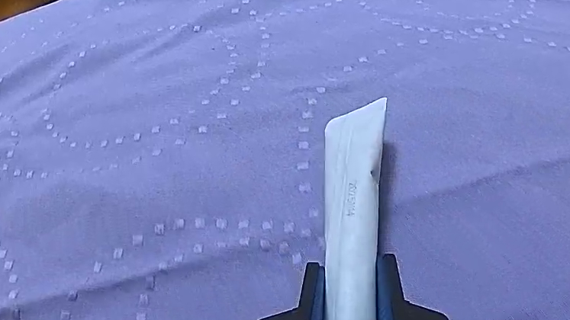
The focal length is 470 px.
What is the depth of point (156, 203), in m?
0.154
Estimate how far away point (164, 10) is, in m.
0.241
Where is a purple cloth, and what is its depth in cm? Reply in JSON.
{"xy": [73, 200], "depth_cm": 15.5}
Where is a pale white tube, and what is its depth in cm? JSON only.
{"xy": [357, 135], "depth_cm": 15.5}
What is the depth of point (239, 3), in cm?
23.7
